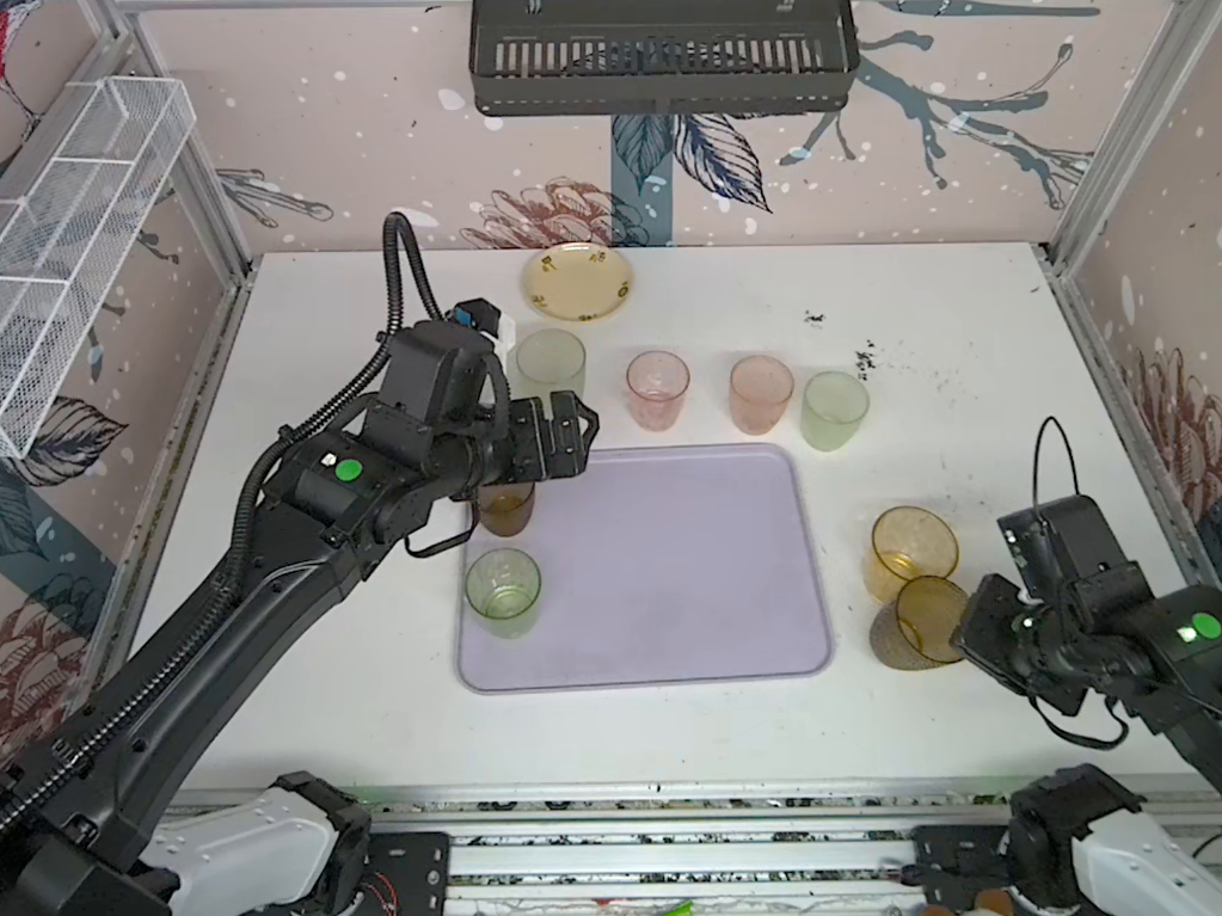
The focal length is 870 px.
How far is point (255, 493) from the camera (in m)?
0.509
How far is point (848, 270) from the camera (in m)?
1.212
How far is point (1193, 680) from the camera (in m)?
0.489
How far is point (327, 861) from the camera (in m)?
0.633
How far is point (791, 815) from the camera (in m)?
0.803
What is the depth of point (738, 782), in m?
0.809
